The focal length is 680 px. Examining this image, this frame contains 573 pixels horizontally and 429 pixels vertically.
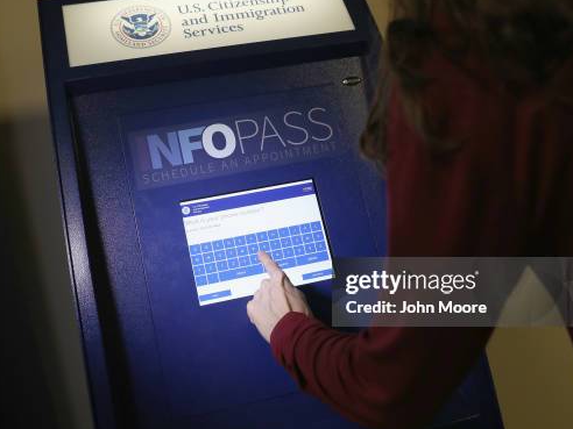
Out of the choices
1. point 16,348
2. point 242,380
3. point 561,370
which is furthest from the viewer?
point 561,370

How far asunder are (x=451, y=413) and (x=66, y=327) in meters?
1.03

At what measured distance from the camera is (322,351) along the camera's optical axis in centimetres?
94

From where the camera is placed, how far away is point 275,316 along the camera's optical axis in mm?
1155

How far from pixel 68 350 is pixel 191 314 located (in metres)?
0.66

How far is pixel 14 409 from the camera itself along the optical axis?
1737mm

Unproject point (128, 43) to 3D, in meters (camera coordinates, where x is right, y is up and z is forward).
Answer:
(-0.32, 0.34, 1.35)

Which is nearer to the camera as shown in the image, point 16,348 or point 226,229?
point 226,229

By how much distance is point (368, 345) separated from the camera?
0.84 m

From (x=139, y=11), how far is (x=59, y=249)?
2.42ft

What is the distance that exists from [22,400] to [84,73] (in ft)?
3.01

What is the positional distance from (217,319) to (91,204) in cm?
33

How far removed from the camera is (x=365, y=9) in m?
1.48

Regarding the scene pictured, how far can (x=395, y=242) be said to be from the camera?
771 millimetres

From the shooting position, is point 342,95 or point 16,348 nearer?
point 342,95

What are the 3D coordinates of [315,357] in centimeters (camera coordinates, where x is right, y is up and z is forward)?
(4, -20, 95)

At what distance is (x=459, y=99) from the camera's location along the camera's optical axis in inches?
27.9

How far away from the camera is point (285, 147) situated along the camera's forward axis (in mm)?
1409

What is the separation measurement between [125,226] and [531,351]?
136 cm

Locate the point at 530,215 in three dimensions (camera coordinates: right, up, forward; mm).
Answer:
(256, -1, 721)

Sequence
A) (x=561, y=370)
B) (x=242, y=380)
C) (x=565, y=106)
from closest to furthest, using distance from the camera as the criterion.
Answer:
(x=565, y=106)
(x=242, y=380)
(x=561, y=370)

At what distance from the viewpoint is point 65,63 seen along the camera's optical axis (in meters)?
1.31

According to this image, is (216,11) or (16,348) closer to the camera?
(216,11)
